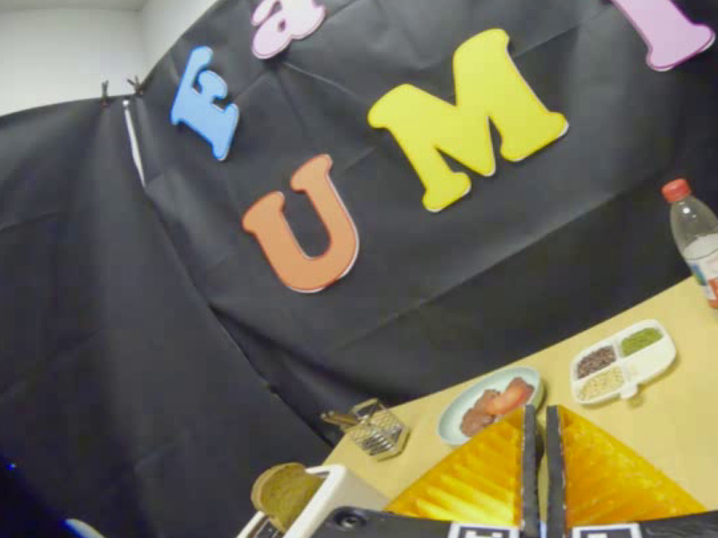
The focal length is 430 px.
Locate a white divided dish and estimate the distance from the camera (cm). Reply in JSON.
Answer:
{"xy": [624, 360], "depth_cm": 51.9}

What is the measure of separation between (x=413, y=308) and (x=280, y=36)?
889 millimetres

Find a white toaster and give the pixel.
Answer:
[297,529]

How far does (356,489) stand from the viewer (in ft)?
1.33

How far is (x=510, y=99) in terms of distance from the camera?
791mm

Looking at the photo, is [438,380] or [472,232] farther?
[438,380]

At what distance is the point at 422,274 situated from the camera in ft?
3.18

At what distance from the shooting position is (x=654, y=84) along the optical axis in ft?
2.04

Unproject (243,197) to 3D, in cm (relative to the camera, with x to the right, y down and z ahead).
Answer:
(-34.2, -20.6, 117.0)

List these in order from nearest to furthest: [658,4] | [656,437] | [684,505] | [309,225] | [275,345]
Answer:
1. [684,505]
2. [656,437]
3. [658,4]
4. [309,225]
5. [275,345]

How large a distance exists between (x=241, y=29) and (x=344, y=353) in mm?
1072

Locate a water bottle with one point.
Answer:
(710, 255)

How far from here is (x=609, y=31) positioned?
2.086 feet

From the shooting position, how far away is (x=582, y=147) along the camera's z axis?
0.74 meters

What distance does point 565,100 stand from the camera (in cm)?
73.7

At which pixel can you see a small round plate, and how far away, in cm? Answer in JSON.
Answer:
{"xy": [490, 402], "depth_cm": 67.7}

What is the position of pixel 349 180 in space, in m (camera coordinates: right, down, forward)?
(-0.029, -0.234, 1.011)

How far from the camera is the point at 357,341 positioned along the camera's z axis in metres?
1.08

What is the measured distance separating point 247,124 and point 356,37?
0.40 m

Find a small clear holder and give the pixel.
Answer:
[377, 429]

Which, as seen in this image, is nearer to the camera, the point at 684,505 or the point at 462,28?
the point at 684,505

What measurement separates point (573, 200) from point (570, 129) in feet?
0.56
